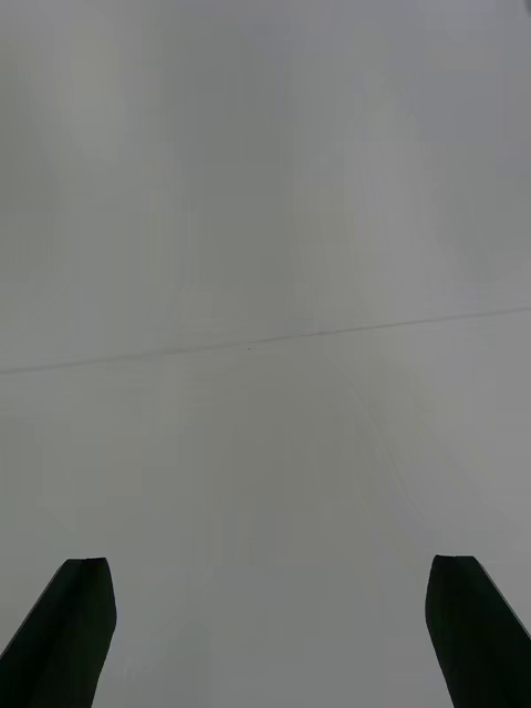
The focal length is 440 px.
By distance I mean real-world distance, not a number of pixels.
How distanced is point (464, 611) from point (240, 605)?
215mm

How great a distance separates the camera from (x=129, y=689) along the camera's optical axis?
0.262m

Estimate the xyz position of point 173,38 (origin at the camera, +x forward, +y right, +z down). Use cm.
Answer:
(39.9, -8.0, -29.5)

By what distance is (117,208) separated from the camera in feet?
1.156

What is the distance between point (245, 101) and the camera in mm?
375

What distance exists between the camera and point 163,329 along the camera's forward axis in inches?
12.70

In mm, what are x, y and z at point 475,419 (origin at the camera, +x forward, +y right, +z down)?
(295, 147, 44)

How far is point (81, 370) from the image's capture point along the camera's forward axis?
1.040 feet

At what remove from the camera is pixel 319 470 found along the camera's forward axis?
291mm

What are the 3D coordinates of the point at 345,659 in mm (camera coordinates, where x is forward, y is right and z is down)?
(261, 52, 185)

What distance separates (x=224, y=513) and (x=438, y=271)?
23.3 centimetres

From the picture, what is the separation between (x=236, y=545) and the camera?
0.921 feet

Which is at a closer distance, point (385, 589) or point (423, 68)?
point (385, 589)

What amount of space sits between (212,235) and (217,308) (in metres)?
0.062

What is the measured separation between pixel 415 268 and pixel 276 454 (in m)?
0.173

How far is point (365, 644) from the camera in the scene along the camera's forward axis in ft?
0.862

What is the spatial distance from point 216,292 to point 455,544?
23.7 cm

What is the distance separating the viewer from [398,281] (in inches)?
12.76

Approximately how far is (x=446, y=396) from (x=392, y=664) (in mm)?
170
